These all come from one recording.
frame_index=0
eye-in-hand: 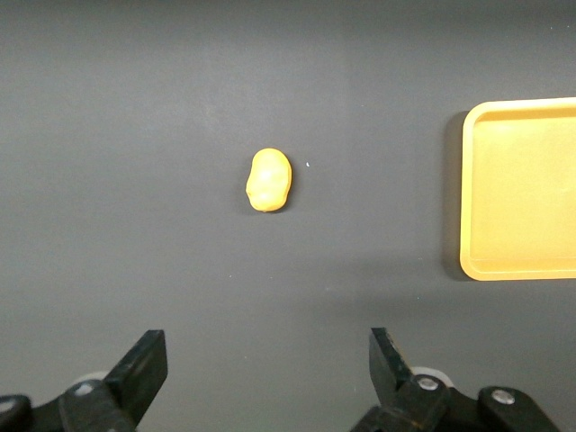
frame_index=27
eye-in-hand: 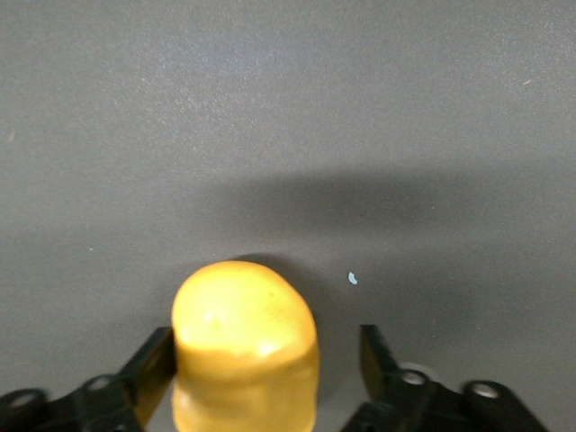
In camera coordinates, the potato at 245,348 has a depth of 12.9 centimetres.
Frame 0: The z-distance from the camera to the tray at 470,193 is 50.8 centimetres.
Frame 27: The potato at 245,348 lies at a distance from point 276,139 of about 9.0 centimetres.
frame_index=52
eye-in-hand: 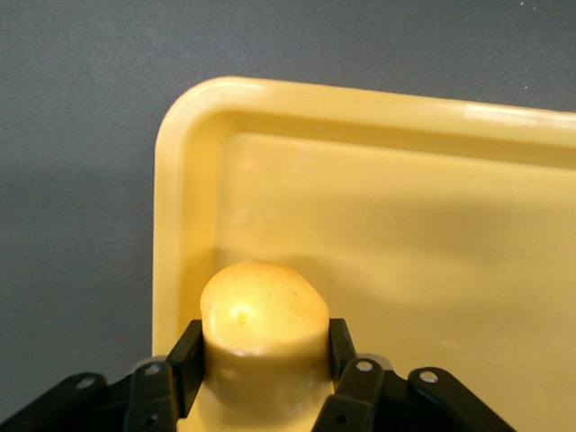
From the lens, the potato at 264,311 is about 13.6 centimetres away.
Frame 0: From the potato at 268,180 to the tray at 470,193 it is 29.6 centimetres.
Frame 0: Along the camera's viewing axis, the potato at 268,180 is 50.6 centimetres out.
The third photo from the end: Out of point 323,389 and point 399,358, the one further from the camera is point 323,389.
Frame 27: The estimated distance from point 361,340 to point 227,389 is 5.9 centimetres.
